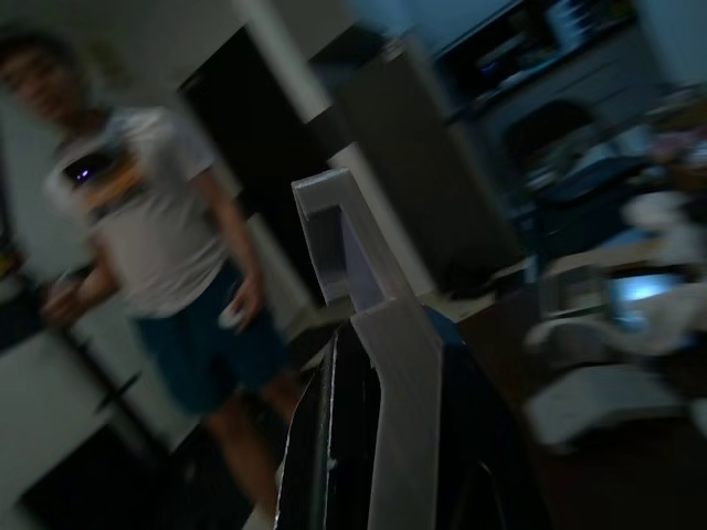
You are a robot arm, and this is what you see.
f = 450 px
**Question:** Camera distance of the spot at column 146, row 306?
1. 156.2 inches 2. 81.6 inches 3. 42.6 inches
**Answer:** 3

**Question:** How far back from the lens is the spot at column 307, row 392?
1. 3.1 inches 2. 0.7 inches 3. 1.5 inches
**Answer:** 1

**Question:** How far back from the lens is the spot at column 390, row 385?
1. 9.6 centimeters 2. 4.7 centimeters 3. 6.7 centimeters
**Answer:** 3

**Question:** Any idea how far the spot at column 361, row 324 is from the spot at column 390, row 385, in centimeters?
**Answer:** 1.2 centimeters

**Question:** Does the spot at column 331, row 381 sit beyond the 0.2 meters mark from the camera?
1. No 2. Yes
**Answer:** 1

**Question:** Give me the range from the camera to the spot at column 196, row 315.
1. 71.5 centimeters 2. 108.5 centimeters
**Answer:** 2

